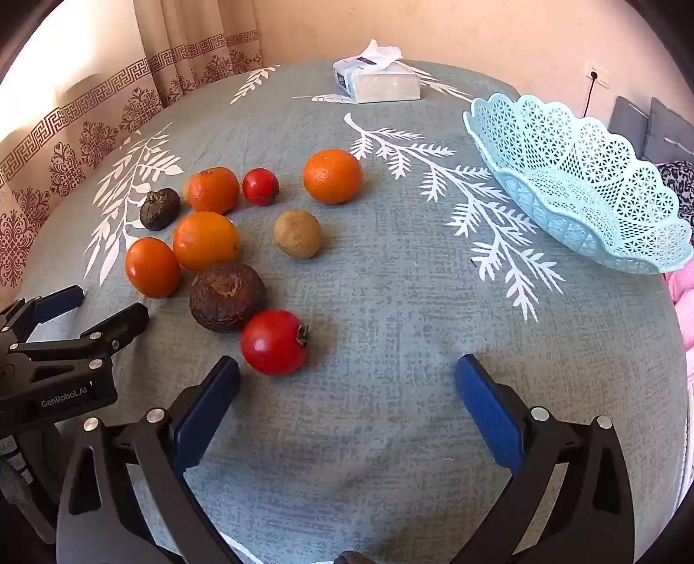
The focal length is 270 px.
1. Along the viewing direction, how far away is pixel column 403, row 385?
about 10.4 cm
2. From where this photo was taken, how far away is the tan fruit near column 298, row 233?
about 13.3 cm
3. If I'm looking through this camera, how far away is the smaller tomato near column 260, row 187?
about 16.5 cm
4. Which object lies further away from the lens, pixel column 369, row 329 or pixel column 319, row 107?
pixel column 319, row 107
